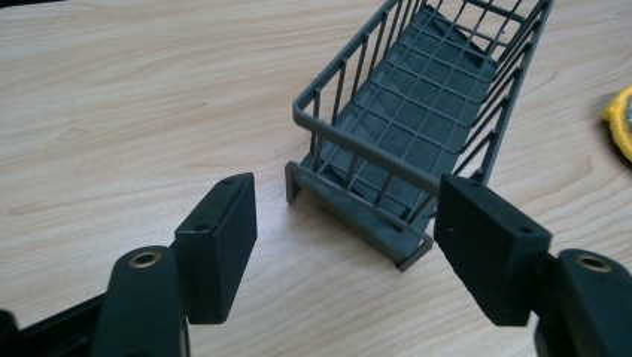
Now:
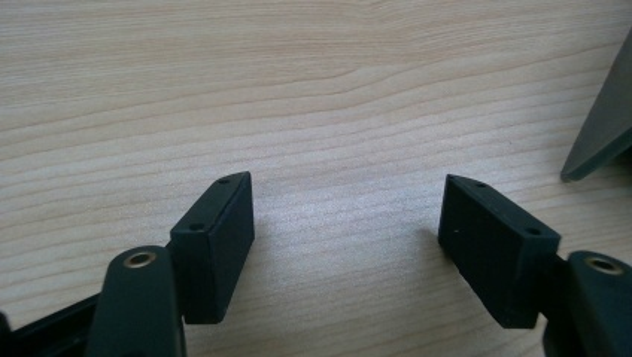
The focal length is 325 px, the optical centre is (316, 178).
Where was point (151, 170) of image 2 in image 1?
out of view
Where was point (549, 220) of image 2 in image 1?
out of view
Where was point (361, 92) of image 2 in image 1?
[271, 290]
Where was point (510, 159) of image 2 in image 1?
[367, 330]
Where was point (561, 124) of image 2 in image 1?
[398, 293]
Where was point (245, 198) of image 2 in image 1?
on the gripper
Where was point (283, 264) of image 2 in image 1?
out of view
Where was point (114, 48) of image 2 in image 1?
[79, 276]
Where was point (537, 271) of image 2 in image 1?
on the gripper
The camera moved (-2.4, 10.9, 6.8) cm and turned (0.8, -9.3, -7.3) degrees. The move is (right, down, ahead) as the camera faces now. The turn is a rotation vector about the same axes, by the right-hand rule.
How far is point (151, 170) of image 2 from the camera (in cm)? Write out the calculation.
In image 1: out of view, so can't triangulate
Depth ≈ 12.1 cm
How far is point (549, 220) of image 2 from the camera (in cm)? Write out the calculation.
In image 1: out of view, so can't triangulate
Depth ≈ 11.1 cm
